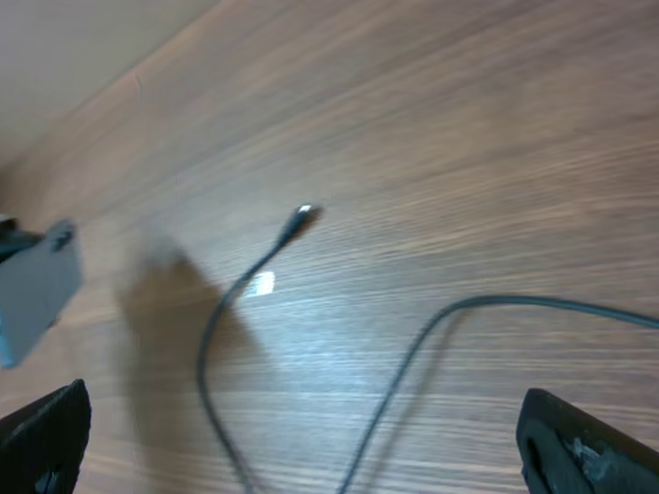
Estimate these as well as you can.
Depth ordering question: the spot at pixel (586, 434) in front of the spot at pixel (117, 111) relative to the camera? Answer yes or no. Yes
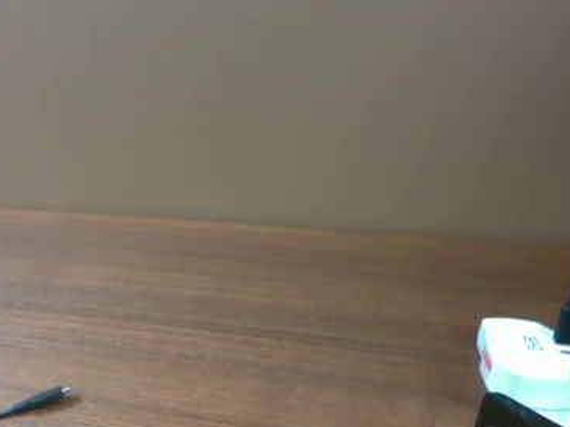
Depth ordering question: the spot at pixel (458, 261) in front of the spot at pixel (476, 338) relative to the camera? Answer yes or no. No
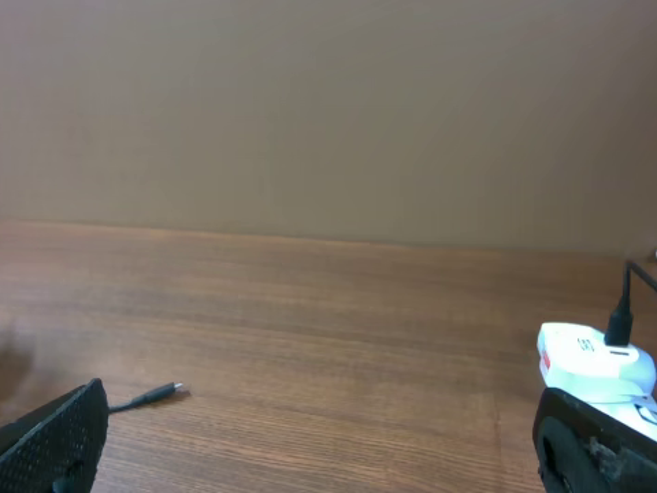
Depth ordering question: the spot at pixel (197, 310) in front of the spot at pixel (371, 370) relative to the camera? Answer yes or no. No
